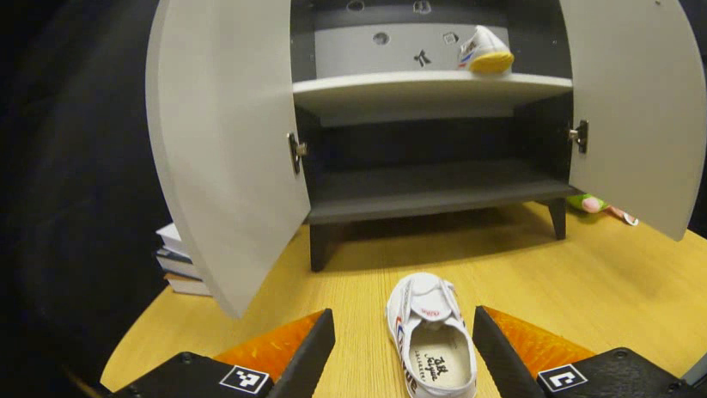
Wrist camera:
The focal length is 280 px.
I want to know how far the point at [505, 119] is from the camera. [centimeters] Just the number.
55.6
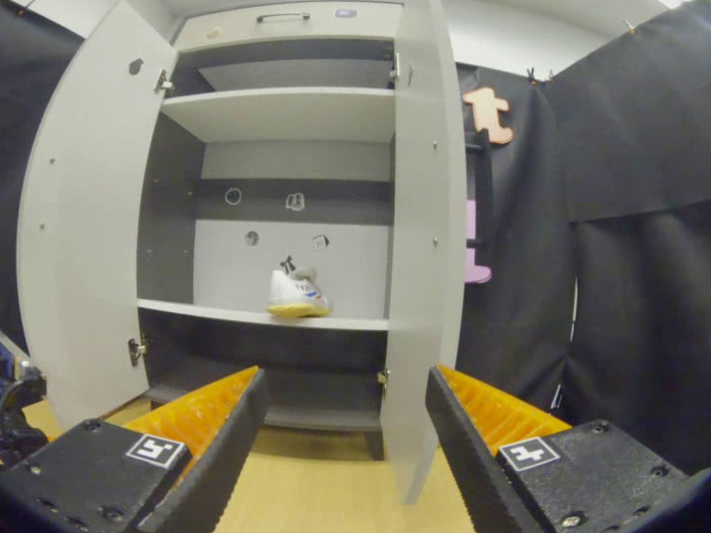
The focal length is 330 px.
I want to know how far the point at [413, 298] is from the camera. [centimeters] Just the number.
35.1
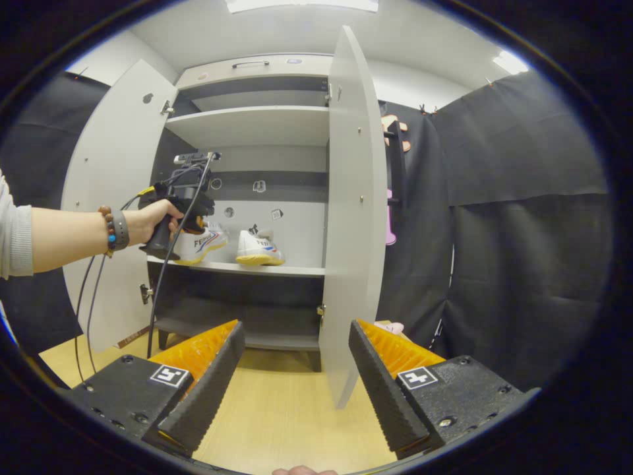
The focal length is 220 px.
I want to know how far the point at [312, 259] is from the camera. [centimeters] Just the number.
71.4
